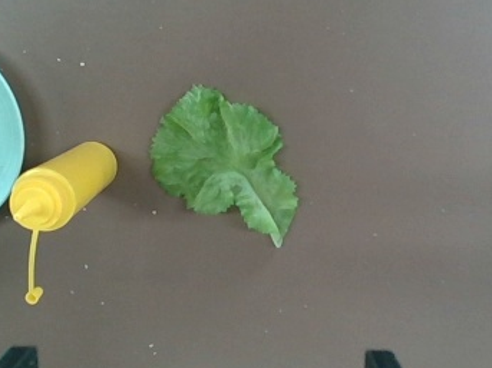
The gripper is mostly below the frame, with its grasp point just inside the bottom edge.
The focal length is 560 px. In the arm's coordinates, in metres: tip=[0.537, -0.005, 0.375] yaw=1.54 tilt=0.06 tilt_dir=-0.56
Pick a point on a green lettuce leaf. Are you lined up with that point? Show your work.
Green lettuce leaf: pixel (224, 163)
Spot straight below the gripper: (240, 158)
Error right in the image: about -0.016 m
Error up in the image: about -0.006 m
Image right, in the arm's axes = (cos(yaw), sin(yaw)) = (cos(1.54), sin(1.54)) = (0.031, 1.000)
Image up, in the arm's axes = (-sin(yaw), cos(yaw)) = (-1.000, 0.031)
Move = error right * image right + error up * image up = -0.016 * (0.031, 1.000) + (-0.006) * (-1.000, 0.031) = (0.006, -0.016) m
New position = tip + move = (0.537, -0.005) + (0.006, -0.016) = (0.543, -0.021) m
Length of the move = sqrt(0.006^2 + (-0.016)^2) = 0.017 m
Lined up (within 0.02 m)? 0.017 < 0.02, so yes
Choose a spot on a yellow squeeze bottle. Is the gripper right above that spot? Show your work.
Yellow squeeze bottle: pixel (63, 185)
Spot straight below the gripper: (240, 158)
Error right in the image: about -0.125 m
Error up in the image: about 0.002 m
Image right, in the arm's axes = (cos(yaw), sin(yaw)) = (cos(1.54), sin(1.54)) = (0.031, 1.000)
Image up, in the arm's axes = (-sin(yaw), cos(yaw)) = (-1.000, 0.031)
Move = error right * image right + error up * image up = -0.125 * (0.031, 1.000) + 0.002 * (-1.000, 0.031) = (-0.006, -0.125) m
New position = tip + move = (0.537, -0.005) + (-0.006, -0.125) = (0.531, -0.130) m
Length of the move = sqrt((-0.006)^2 + (-0.125)^2) = 0.125 m
Lined up (within 0.02 m)? 0.125 >= 0.02, so no
